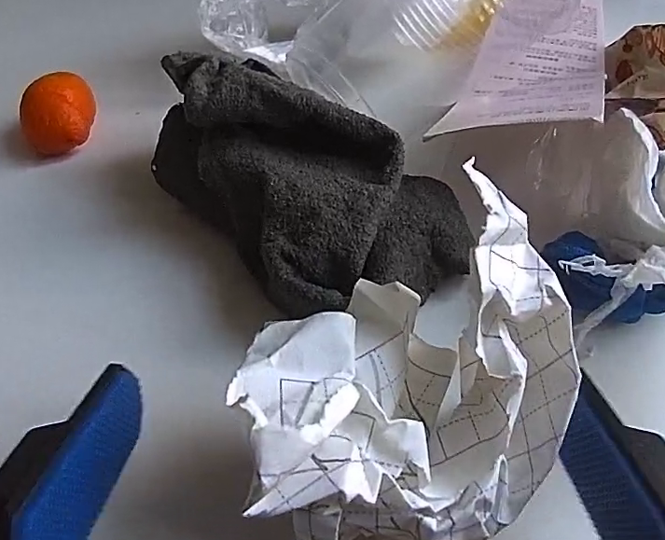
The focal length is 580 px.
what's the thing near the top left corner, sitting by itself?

It's an orange citrus fruit.

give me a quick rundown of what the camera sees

A pale tabletop with a crumpled piece of paper printed with grid lines in front and a bunched dark grey cloth behind it. There's an orange fruit off to the left, and clear plastic, a printed pinkish sheet and some white and blue items toward the back and right. Two blue gripper fingers poke in from the bottom corners.

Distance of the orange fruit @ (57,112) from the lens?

20.4cm or so.

